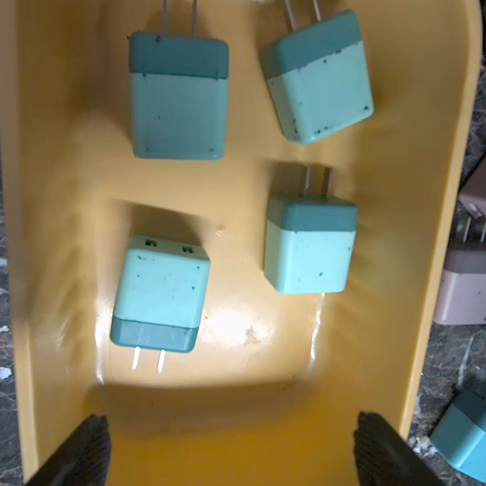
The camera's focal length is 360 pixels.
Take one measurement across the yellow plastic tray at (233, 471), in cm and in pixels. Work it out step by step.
Actual span ≈ 16.6 cm
Edges: (7, 235), (447, 235)
Apparent span = 447 − 7 = 440 px
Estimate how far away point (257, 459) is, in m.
0.194
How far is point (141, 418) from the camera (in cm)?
20.2
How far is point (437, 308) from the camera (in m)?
0.213
